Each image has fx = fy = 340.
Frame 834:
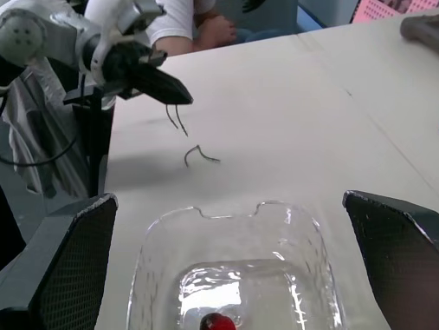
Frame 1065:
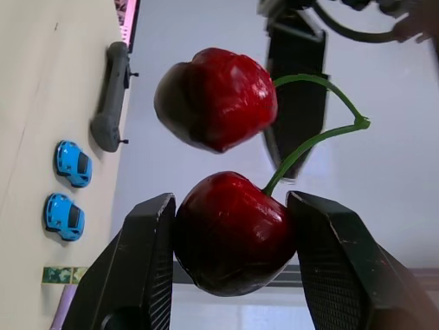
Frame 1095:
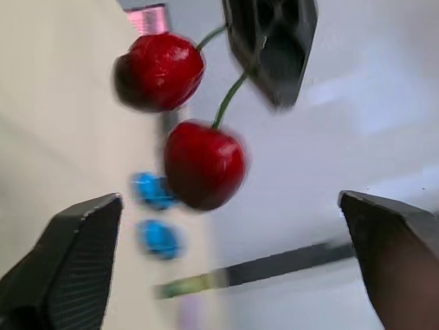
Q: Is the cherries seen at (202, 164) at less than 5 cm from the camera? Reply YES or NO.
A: NO
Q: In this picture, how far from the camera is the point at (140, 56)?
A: 10.2 cm
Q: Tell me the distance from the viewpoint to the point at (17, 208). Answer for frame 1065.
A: 32.4 cm
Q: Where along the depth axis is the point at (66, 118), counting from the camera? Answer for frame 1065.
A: 44.6 cm
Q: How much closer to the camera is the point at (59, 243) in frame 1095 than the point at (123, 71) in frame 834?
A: 31.1 cm
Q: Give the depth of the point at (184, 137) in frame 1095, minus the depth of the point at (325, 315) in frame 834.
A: -18.6 cm
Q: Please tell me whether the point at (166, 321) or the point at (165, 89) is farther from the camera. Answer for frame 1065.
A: The point at (165, 89)
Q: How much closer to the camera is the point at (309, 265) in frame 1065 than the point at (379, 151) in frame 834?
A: 36.6 cm
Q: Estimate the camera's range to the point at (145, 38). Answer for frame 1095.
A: 10.6 cm
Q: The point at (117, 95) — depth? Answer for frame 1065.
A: 58.9 cm
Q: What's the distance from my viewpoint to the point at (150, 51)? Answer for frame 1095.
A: 10.2 cm
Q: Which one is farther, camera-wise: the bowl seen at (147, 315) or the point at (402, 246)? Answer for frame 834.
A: The bowl seen at (147, 315)
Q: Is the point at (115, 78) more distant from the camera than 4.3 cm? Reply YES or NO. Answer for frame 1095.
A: YES
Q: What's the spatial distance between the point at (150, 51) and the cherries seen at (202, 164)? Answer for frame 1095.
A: 3.7 cm
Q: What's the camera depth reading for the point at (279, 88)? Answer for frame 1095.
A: 10.1 cm
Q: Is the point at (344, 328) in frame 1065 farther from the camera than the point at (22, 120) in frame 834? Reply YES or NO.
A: NO
